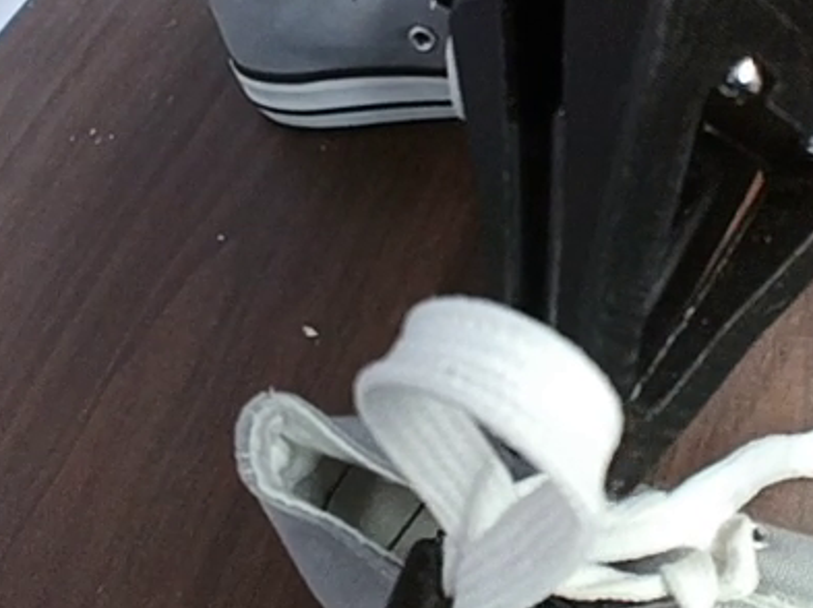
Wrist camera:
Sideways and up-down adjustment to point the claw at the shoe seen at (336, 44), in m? left by 0.04 metres and up by 0.04 metres
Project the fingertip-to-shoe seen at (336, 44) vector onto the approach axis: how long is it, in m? 0.16 metres
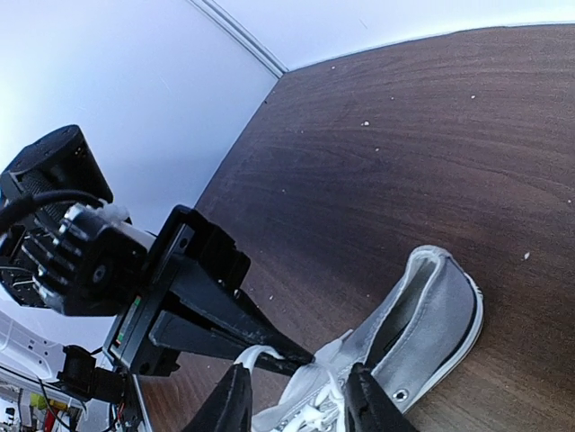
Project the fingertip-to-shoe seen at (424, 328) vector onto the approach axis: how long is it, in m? 0.05 metres
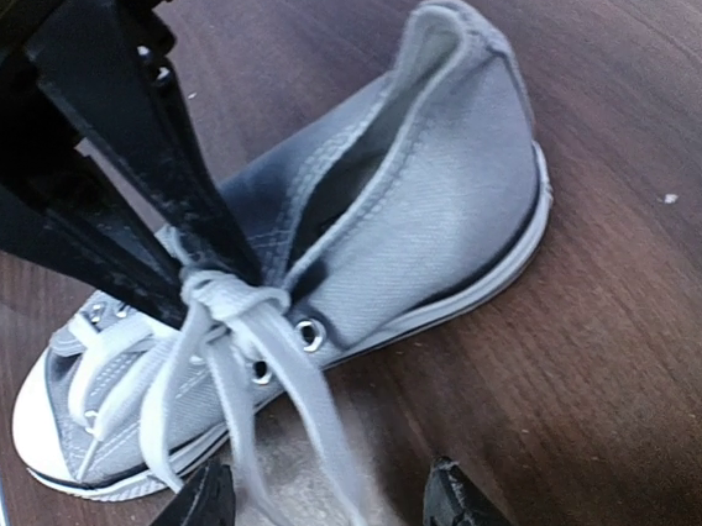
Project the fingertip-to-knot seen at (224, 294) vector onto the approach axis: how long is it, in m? 0.02 metres
